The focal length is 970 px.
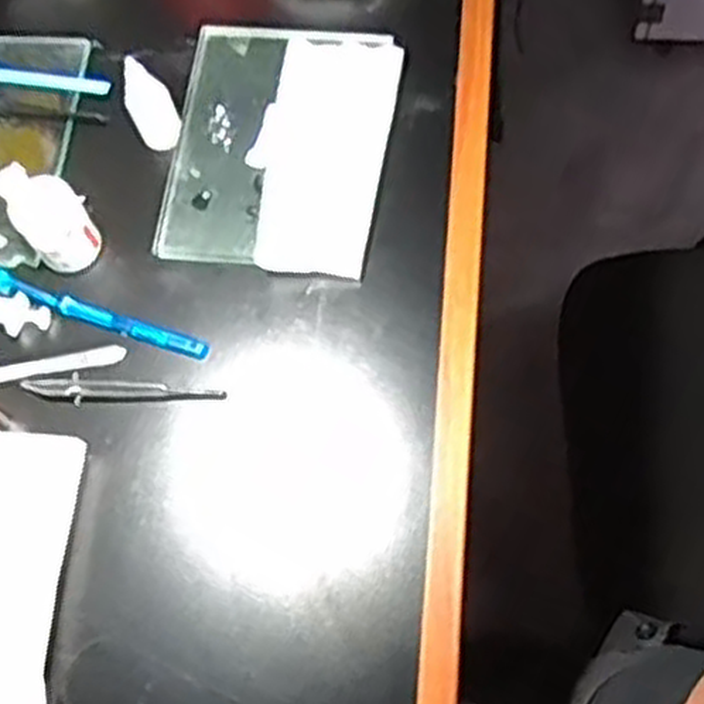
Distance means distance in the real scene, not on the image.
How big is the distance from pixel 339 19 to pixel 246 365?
0.318 m

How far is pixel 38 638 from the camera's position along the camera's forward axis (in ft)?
1.978

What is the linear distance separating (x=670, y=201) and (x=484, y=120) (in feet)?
3.281

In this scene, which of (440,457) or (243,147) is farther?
(243,147)

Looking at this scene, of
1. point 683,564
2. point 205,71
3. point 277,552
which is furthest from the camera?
point 683,564

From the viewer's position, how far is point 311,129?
73.9 centimetres

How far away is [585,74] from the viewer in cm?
169.5

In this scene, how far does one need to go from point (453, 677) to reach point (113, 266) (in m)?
0.380

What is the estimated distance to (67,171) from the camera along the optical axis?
776 mm

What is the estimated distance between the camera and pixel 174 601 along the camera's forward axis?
0.611 m

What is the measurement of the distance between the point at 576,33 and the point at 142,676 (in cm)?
139.0

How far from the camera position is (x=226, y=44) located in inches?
30.91

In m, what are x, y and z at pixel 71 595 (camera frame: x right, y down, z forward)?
(-0.179, 0.157, 0.618)

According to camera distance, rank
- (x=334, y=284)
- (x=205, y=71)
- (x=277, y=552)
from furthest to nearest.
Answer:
(x=205, y=71)
(x=334, y=284)
(x=277, y=552)

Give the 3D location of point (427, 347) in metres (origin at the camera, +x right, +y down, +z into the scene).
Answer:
(0.053, -0.002, 0.678)

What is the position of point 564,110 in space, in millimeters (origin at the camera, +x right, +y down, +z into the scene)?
(371, -411, 1722)

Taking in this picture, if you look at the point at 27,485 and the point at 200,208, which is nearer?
the point at 27,485

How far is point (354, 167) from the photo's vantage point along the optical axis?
72.5 centimetres

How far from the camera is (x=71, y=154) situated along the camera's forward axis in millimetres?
777

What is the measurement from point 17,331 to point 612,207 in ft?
4.347

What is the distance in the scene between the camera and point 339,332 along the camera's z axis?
684mm

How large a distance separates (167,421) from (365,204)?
0.685ft
